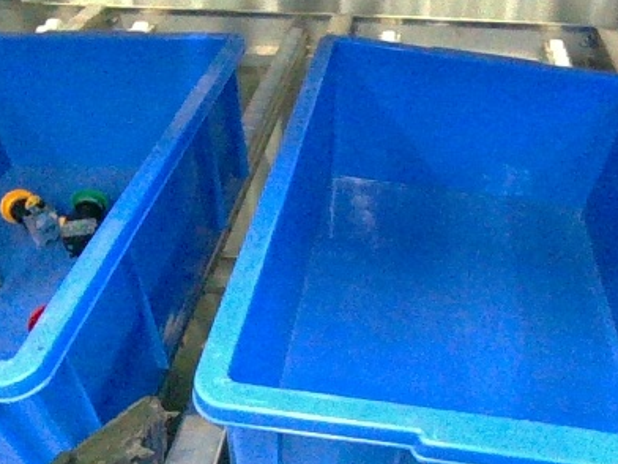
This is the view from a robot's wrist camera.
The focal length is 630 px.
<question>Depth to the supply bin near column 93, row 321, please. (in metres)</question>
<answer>0.40</answer>
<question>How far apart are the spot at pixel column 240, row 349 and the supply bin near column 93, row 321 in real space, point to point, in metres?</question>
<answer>0.10</answer>
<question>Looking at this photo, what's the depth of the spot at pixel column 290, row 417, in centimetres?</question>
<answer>30</answer>
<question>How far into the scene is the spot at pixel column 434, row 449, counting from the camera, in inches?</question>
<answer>12</answer>
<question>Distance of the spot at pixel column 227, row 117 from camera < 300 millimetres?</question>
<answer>No</answer>
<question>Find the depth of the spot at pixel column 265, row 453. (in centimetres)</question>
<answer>35</answer>
